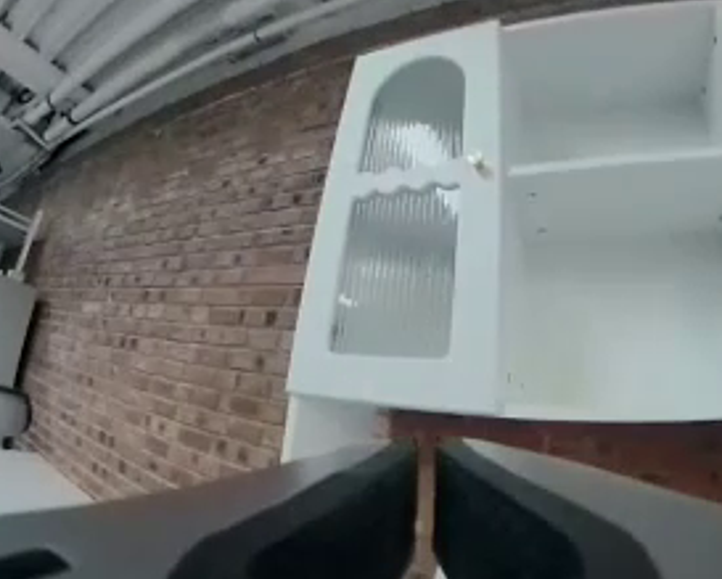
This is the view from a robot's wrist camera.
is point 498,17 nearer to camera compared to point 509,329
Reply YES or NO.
NO
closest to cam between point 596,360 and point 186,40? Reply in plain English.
Between point 596,360 and point 186,40, the one closer to the camera is point 596,360.
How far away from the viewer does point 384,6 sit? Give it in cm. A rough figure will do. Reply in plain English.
From where the picture was taken, point 384,6 is about 128 cm away.
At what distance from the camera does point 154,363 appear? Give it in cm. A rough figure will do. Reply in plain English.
The range from the camera to point 154,363 is 132 cm.
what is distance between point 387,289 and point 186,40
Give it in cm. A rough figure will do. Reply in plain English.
From point 387,289 to point 186,40 it is 165 cm.
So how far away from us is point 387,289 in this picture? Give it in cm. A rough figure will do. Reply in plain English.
Seen from the camera, point 387,289 lies at a depth of 55 cm.
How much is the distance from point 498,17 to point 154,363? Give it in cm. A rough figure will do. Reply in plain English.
The distance from point 498,17 to point 154,363 is 161 cm.
